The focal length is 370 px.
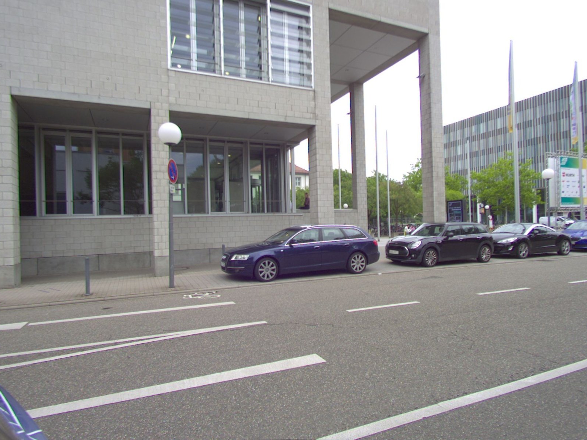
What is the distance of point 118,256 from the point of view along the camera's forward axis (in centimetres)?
1246

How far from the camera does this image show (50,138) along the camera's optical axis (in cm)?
1216

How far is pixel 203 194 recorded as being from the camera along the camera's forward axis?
49.7ft

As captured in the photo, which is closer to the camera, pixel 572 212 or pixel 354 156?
pixel 354 156

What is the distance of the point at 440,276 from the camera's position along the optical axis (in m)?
10.9

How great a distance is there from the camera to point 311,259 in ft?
33.0

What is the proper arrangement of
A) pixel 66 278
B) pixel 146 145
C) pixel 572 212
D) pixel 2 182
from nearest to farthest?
pixel 2 182 < pixel 66 278 < pixel 146 145 < pixel 572 212

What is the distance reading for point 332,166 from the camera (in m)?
13.0

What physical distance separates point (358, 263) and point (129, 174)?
15036mm

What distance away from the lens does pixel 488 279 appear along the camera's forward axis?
32.1ft

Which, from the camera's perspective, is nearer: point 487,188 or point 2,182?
point 2,182

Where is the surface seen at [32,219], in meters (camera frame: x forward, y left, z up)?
(12.62, 8.99, 0.03)

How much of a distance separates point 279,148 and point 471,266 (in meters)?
8.57

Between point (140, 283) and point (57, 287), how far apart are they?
2203mm

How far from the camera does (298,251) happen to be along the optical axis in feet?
32.7

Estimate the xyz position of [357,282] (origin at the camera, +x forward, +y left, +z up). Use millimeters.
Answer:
(10350, -1830, -1708)

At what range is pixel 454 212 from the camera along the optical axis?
2079 cm

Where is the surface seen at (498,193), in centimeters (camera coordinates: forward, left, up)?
(4901, -2754, 347)

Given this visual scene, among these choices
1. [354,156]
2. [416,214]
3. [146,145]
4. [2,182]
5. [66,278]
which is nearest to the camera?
[2,182]

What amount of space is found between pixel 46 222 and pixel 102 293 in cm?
447

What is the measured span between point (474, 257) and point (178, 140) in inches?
415

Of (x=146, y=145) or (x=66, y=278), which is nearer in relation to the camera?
(x=66, y=278)

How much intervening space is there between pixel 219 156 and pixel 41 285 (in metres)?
9.55
